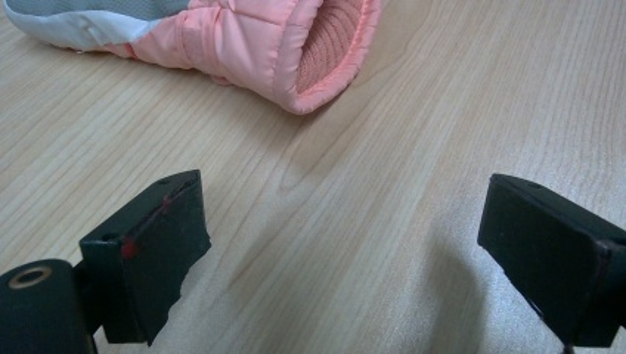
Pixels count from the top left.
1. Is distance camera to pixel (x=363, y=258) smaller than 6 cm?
No.
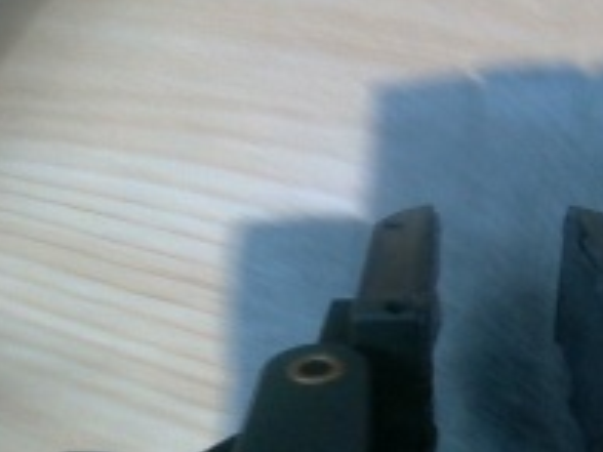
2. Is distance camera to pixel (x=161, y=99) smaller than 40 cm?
Yes.
